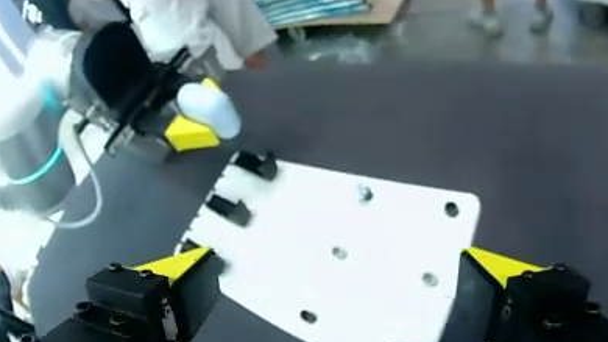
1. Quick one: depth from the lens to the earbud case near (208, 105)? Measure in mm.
235 mm.
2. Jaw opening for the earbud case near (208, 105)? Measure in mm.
30 mm.
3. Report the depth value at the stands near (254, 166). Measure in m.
0.356 m.
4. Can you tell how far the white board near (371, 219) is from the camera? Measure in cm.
28.2 cm.
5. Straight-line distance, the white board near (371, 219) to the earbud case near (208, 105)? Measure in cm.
16.6 cm.
